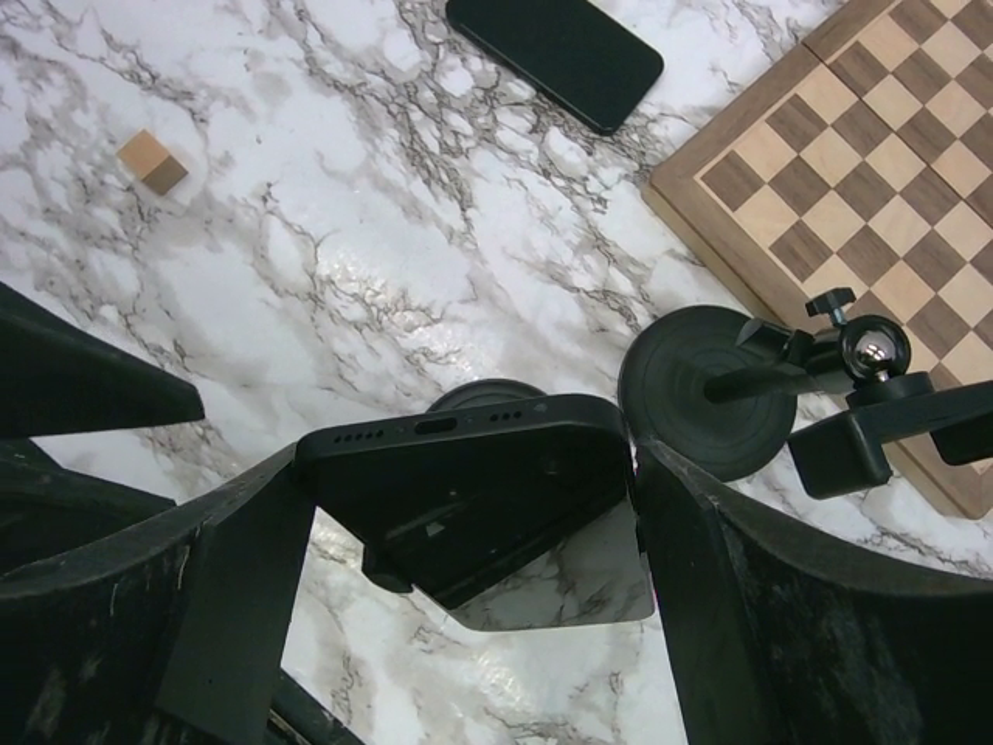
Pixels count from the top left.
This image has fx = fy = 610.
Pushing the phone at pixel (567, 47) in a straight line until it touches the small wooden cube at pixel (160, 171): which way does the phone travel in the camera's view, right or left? left
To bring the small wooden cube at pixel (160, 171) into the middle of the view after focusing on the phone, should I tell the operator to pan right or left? left
